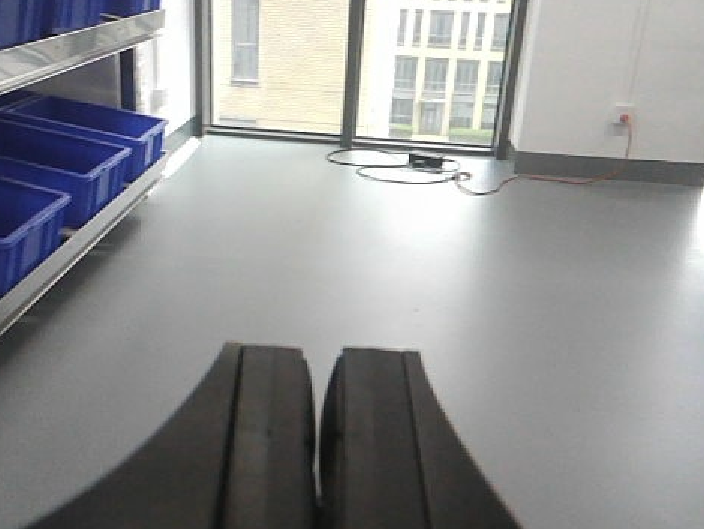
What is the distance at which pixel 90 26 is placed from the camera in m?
2.098

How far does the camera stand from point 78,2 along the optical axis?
76.94 inches

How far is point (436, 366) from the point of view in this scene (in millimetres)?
1881

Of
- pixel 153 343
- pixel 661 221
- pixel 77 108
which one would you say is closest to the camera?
pixel 153 343

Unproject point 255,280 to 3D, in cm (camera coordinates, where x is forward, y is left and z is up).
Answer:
(226.5, 29.6, -5.0)

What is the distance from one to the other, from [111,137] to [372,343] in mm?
1099

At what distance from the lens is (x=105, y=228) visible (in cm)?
222.2

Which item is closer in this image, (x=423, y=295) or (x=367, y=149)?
(x=423, y=295)

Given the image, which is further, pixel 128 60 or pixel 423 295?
pixel 128 60

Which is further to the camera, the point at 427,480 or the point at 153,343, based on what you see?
the point at 153,343

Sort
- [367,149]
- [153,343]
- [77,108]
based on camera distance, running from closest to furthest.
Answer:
[153,343] → [77,108] → [367,149]

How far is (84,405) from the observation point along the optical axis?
1618 mm

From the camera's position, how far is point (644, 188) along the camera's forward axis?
3.410 meters

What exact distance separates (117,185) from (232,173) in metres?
1.045

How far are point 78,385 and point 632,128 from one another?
2706 millimetres

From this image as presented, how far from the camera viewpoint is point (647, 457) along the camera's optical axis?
160.1cm

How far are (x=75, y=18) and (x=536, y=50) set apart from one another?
2.106 meters

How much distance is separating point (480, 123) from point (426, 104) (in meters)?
0.288

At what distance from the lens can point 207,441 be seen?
0.324 feet

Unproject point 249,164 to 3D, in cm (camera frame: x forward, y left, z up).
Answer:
(346.2, 48.4, 47.7)

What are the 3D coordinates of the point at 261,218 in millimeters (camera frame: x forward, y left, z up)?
(2787, 342, 177)

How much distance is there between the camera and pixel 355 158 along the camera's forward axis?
11.929ft

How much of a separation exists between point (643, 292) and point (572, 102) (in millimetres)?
1320
